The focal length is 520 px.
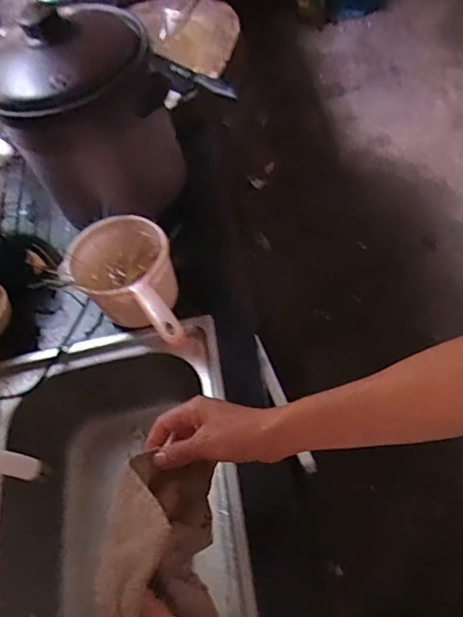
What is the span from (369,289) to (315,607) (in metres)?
0.936

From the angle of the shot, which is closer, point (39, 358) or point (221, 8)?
point (39, 358)

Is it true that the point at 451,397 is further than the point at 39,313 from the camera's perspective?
No

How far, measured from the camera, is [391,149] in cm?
192.3

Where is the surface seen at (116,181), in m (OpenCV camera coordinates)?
(-0.178, -0.197, 0.888)

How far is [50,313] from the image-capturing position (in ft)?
3.017

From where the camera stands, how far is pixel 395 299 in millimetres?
1599

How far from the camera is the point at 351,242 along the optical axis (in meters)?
1.725

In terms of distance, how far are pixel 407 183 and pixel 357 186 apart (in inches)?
6.74

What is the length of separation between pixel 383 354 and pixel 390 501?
47.3 cm

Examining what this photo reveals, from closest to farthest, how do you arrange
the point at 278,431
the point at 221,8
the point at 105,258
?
the point at 278,431 < the point at 105,258 < the point at 221,8

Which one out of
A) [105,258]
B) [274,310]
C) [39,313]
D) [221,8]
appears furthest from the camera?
[274,310]

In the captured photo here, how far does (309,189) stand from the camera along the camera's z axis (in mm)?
1891

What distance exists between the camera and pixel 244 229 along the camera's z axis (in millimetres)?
1781

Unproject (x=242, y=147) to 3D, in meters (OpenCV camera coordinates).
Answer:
(0.056, -0.570, 1.974)

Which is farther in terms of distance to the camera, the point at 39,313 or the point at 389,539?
the point at 389,539

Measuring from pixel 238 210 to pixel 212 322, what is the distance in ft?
3.396

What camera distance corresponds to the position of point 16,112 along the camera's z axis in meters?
0.769

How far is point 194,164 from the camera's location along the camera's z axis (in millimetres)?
1853

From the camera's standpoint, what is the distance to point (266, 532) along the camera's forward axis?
50.76 inches

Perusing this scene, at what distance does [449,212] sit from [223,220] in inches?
29.44

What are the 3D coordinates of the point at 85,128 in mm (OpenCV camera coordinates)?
(-197, -245, 786)

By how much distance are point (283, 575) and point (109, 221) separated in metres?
0.940
